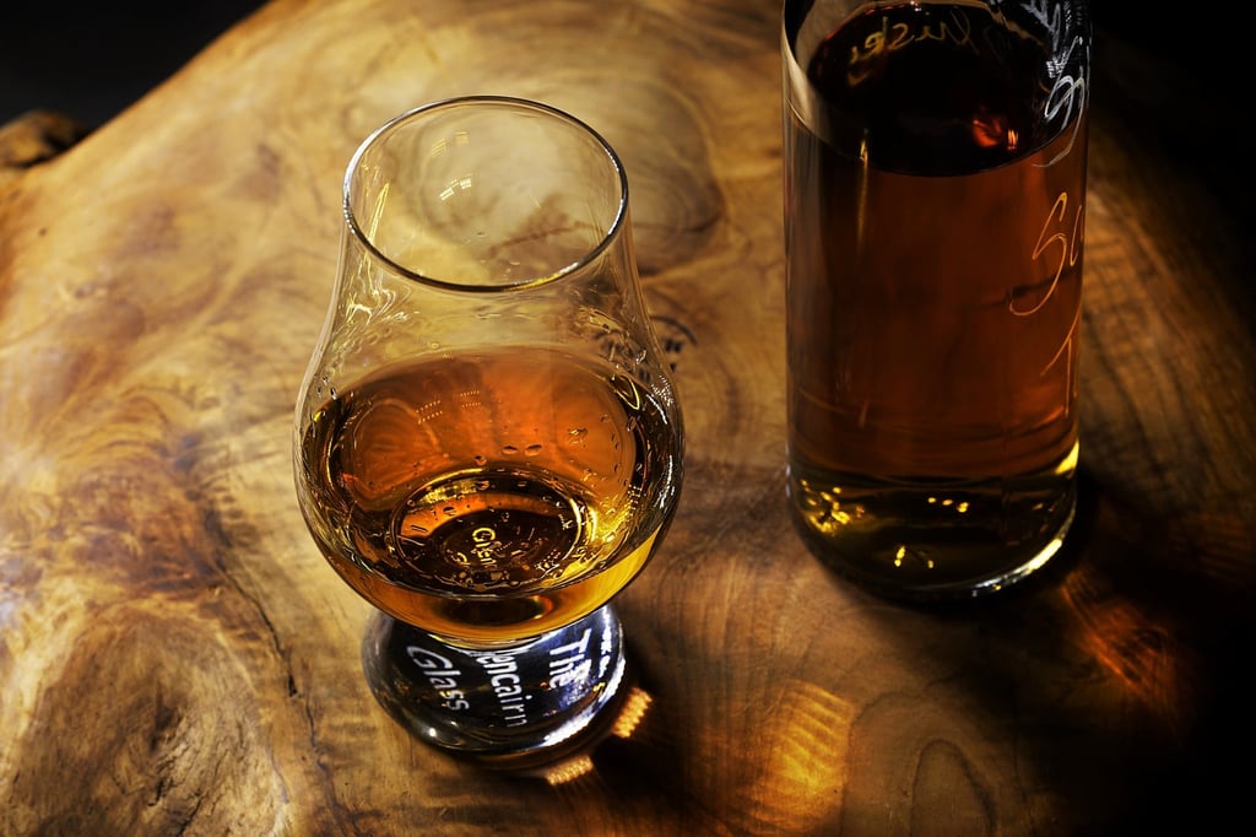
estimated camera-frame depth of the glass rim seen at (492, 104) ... 43 centimetres.
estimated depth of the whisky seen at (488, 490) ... 44 centimetres.
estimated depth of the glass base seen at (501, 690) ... 45 centimetres.
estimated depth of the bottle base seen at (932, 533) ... 46 centimetres.
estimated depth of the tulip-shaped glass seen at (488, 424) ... 45 centimetres.
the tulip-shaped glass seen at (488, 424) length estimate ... 12 centimetres.
